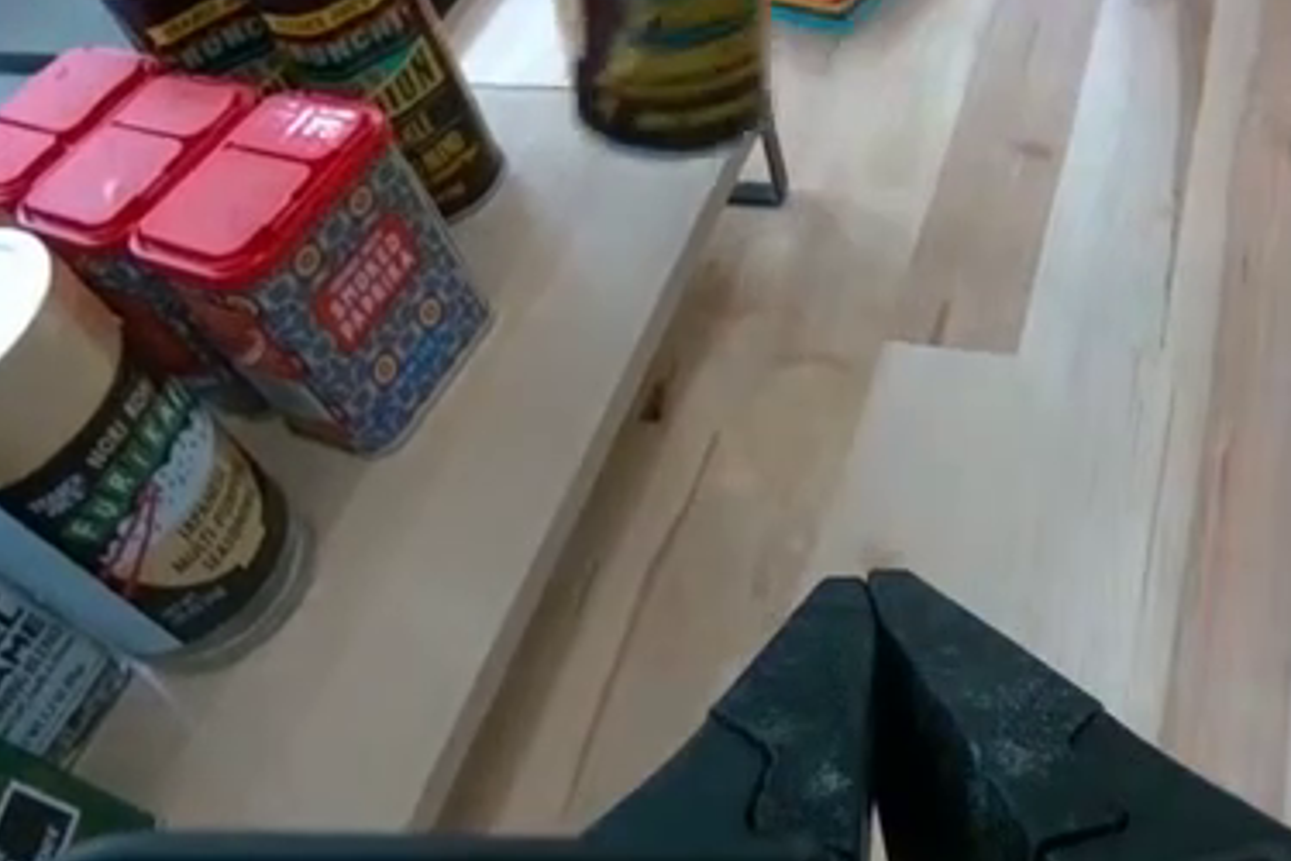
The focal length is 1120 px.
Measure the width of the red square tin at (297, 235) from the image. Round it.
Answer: 9 cm
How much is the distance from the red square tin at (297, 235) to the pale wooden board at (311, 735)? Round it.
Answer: 13 cm
